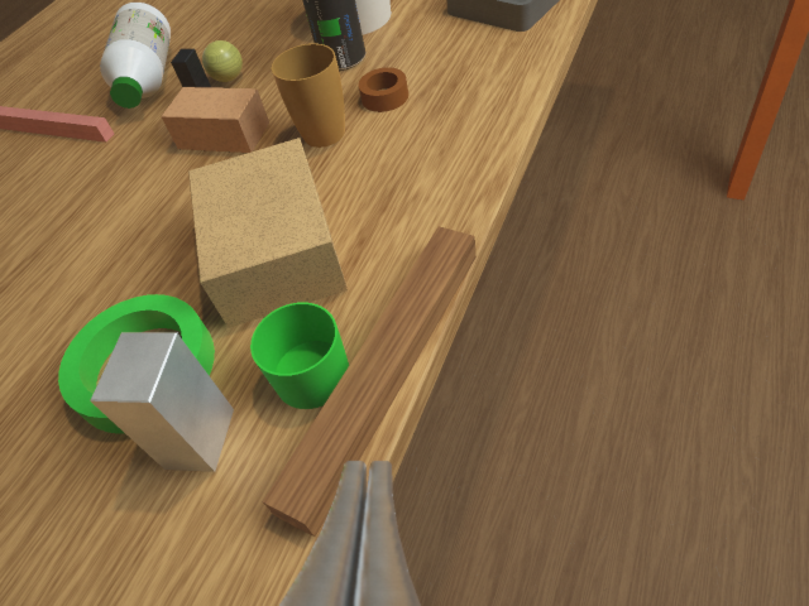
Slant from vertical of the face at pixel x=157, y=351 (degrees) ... 90°
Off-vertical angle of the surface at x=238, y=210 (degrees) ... 90°
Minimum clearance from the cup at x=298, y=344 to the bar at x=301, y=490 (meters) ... 0.005 m
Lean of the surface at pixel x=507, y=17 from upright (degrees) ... 0°
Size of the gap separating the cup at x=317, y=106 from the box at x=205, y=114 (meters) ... 0.038 m
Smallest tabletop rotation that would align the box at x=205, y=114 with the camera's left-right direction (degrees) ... 14°
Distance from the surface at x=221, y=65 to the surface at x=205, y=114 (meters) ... 0.108 m
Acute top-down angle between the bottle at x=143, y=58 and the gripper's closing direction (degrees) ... 82°
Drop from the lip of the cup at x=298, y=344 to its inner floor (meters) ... 0.042 m
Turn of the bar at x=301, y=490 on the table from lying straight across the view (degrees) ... 62°
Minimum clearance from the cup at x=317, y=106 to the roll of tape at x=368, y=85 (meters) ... 0.028 m
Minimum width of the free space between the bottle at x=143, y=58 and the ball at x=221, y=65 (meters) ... 0.046 m
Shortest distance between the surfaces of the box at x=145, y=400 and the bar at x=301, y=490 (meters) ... 0.053 m
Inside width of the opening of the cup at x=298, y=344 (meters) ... 0.055 m
